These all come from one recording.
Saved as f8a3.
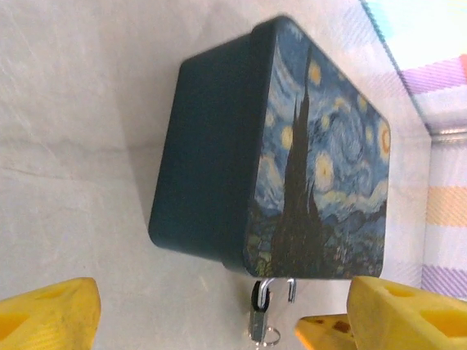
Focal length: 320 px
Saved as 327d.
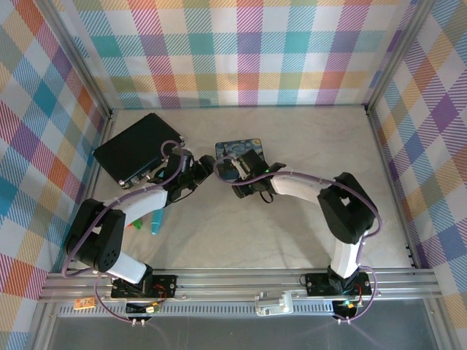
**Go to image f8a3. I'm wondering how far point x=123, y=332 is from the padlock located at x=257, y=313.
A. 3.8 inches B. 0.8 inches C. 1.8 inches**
A

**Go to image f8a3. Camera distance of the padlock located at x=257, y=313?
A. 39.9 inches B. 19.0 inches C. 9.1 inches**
C

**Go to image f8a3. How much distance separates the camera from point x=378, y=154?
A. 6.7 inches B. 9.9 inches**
B

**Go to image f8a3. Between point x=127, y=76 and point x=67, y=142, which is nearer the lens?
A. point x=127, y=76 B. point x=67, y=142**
B

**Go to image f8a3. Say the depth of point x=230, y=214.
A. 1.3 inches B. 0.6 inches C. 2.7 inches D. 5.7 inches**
D

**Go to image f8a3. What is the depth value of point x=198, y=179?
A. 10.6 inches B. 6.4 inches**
B

